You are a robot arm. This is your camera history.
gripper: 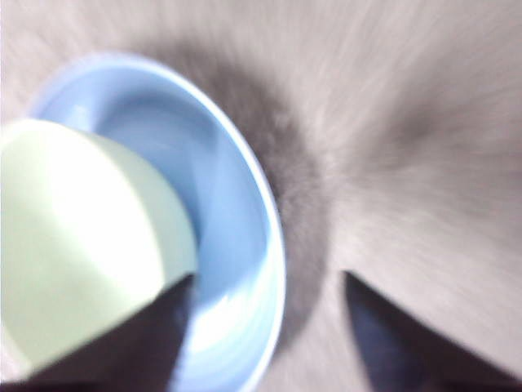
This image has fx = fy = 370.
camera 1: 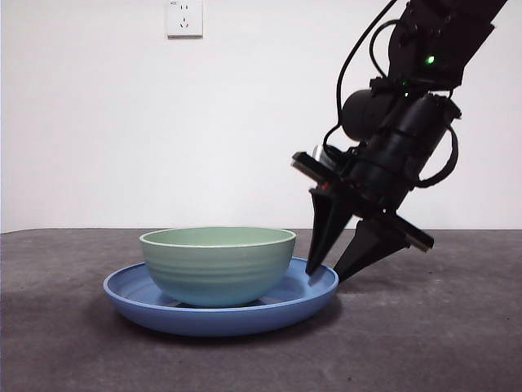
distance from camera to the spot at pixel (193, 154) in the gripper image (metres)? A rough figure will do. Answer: 0.19 m
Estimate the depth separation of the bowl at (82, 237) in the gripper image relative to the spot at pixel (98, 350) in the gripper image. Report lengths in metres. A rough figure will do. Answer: 0.12 m
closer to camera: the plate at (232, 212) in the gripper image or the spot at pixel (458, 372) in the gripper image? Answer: The spot at pixel (458, 372) in the gripper image
